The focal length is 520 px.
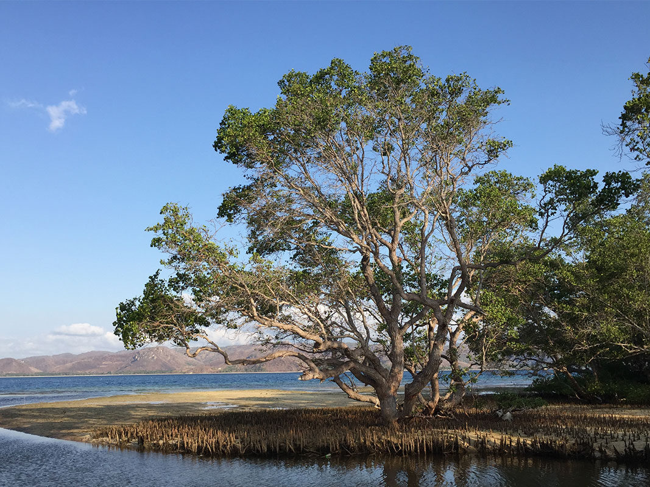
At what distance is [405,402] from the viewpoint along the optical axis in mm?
22941

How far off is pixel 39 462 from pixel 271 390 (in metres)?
57.2

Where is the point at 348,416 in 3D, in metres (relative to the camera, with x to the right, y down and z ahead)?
(1.17, 8.83, 26.68)

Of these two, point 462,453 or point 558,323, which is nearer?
point 462,453

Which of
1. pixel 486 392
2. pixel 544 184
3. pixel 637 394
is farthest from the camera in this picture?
pixel 486 392

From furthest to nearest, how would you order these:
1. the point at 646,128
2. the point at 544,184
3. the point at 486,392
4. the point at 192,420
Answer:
the point at 486,392 → the point at 192,420 → the point at 544,184 → the point at 646,128

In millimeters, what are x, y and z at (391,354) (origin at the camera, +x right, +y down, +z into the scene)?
(2939, 4930, 23286)

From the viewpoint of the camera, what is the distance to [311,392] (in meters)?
66.7

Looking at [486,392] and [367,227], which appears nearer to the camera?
[367,227]

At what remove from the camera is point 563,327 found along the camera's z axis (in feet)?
105

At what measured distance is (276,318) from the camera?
70.5 ft

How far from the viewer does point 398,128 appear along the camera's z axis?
21896mm

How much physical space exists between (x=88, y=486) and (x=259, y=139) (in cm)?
1340

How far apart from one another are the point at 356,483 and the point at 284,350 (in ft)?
23.0

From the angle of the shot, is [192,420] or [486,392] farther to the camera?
[486,392]

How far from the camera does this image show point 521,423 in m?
21.9

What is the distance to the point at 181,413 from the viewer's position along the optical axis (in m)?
36.2

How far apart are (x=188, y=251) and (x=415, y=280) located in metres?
12.8

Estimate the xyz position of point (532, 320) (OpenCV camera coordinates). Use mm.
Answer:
(14073, 5236, 35931)

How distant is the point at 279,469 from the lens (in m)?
17.3

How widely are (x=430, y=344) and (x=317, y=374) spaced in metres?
8.40

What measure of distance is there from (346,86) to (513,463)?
15341 millimetres

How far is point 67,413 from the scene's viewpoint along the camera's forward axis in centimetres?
3800
